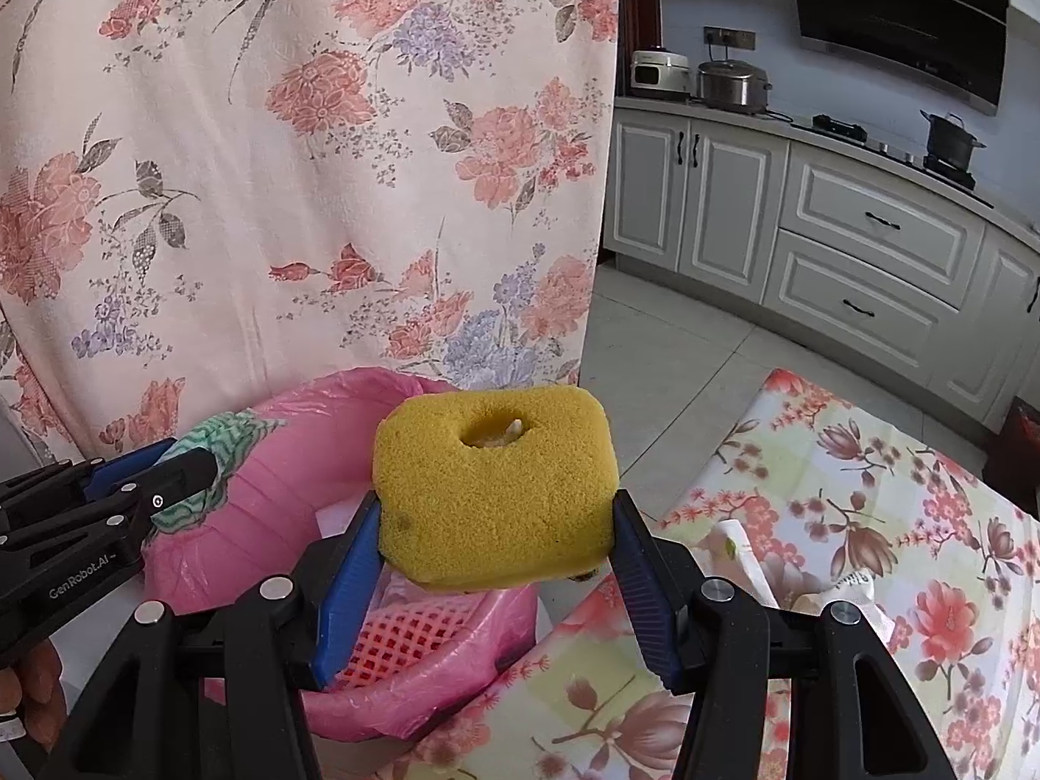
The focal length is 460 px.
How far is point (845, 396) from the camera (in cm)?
122.4
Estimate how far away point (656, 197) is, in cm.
161.0
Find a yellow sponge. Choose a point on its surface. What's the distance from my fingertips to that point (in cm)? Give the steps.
Where the fingertips would meet: at (500, 515), depth: about 12.9 cm
Yellow sponge: at (494, 492), depth: about 11.1 cm
Forward = object depth - fingertip depth = 11.1 - 12.9 = -1.8 cm
Right of the fingertips: about -0.2 cm
Down from the fingertips: about -1.1 cm
Distance = sqrt(forward^2 + right^2 + down^2) = sqrt((-1.8)^2 + (-0.2)^2 + (-1.1)^2) = 2.1 cm
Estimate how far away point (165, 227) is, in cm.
25.2
